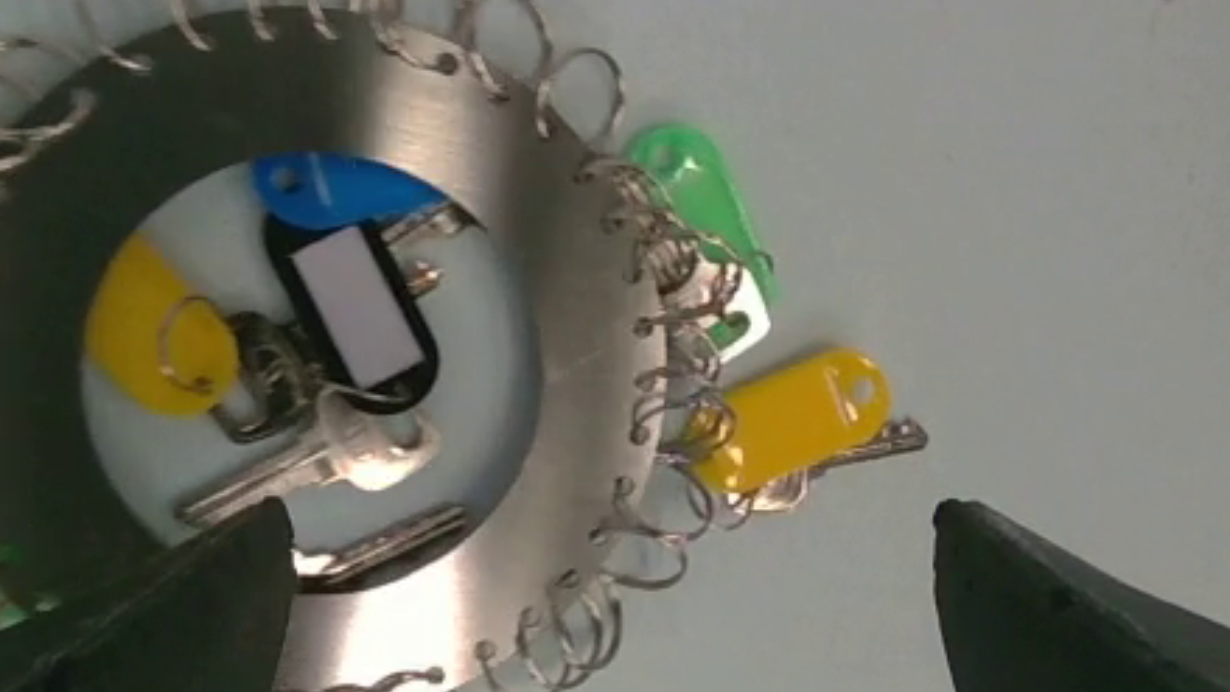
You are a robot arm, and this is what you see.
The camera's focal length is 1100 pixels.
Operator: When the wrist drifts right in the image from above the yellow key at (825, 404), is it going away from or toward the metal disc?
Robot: Away from.
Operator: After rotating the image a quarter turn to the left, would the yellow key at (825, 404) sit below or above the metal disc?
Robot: Above.
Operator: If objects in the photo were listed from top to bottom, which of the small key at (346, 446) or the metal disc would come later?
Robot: The small key.
